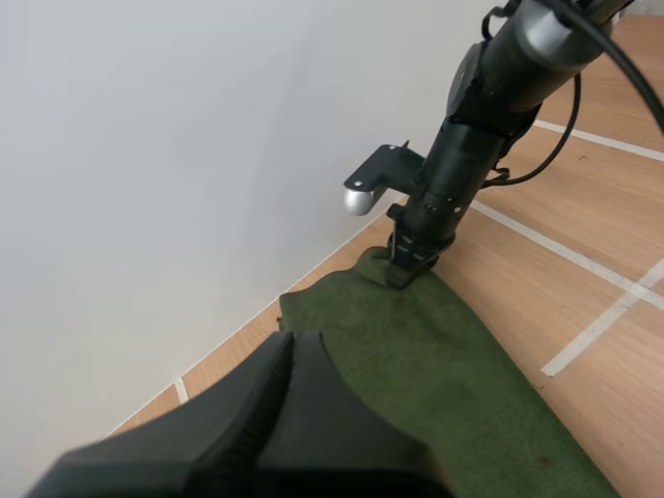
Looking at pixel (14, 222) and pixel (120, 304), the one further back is pixel (120, 304).
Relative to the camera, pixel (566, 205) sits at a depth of 0.458m.
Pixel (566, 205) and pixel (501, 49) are 0.278m apart.
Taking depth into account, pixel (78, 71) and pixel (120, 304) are 0.242m apart.
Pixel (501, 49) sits 0.244m from the camera.
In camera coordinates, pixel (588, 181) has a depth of 0.467m.
